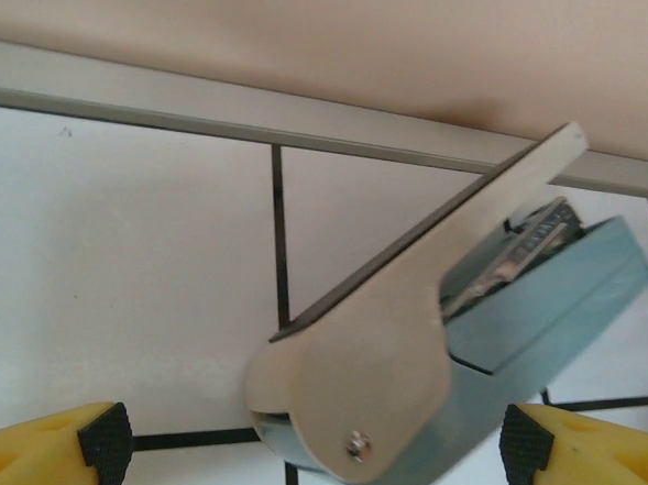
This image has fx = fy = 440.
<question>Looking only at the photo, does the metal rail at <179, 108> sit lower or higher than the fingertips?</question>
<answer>Higher</answer>
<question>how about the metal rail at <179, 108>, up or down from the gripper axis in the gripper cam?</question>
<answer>Up</answer>
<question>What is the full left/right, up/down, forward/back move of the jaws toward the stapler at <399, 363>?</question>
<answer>1.9 centimetres right, 0.7 centimetres up, 1.2 centimetres forward</answer>
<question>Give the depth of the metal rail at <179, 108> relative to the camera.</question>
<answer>About 15.0 centimetres</answer>
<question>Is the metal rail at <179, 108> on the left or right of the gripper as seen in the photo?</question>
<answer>Left</answer>
